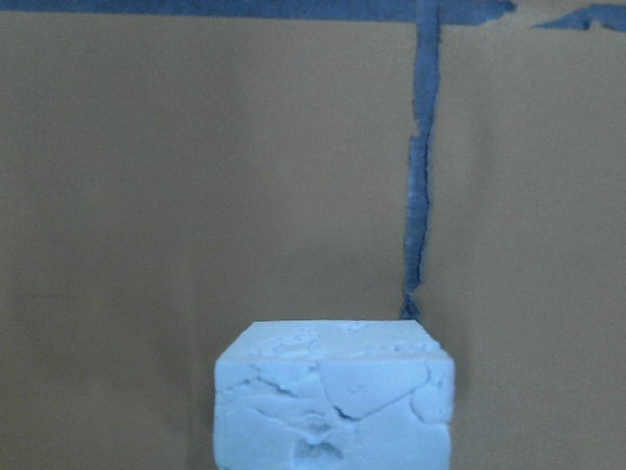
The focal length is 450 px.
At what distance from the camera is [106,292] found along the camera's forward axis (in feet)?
0.58

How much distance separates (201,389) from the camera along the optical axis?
177 millimetres

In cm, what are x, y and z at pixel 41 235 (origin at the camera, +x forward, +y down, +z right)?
(17.7, -0.1, -10.6)

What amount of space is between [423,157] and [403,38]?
0.04m

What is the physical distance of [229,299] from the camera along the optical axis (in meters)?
0.18

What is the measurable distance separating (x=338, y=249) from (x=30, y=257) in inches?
4.74

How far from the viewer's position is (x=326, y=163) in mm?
174

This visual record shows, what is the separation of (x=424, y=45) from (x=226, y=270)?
0.11m

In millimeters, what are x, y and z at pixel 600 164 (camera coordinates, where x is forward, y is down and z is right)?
(171, -28, 108)

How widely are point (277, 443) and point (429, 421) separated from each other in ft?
0.13

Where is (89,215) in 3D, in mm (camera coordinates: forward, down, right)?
(177, -8, -87)

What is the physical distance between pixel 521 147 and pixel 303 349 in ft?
0.37

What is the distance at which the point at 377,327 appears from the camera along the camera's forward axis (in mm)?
159

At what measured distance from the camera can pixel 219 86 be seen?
6.86 inches

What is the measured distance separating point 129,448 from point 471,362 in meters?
0.14

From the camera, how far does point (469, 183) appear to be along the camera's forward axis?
0.565 ft

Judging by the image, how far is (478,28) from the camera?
0.17 meters

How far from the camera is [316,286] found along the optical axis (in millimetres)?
175
